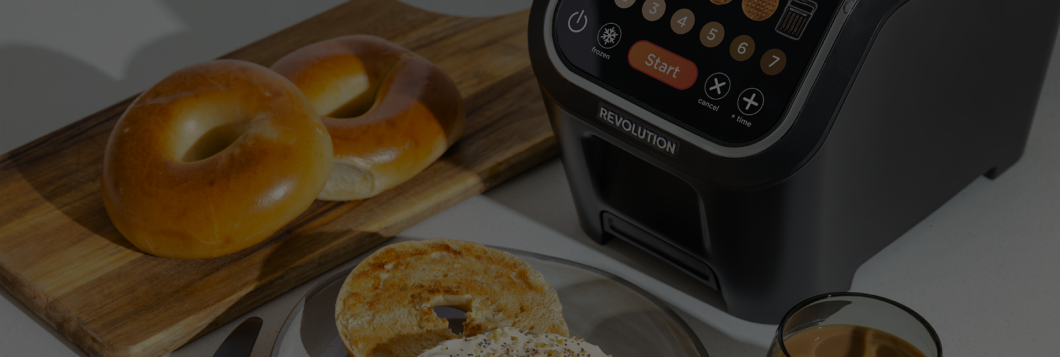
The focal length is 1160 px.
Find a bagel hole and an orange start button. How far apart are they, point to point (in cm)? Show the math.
Bagel hole: at (214, 141), depth ≈ 55.7 cm
Orange start button: at (662, 65), depth ≈ 44.5 cm
Gap across the image ≈ 20.3 cm
Depth gap = 55.7 - 44.5 = 11.2 cm
Straight-line distance = √(gap across the image² + depth gap²) = √(20.3² + 11.2²) = 23.2 cm
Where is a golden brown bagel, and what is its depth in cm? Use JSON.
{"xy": [214, 160], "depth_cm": 52.3}
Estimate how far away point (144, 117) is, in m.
0.539
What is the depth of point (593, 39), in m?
0.463
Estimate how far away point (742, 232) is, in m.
0.459
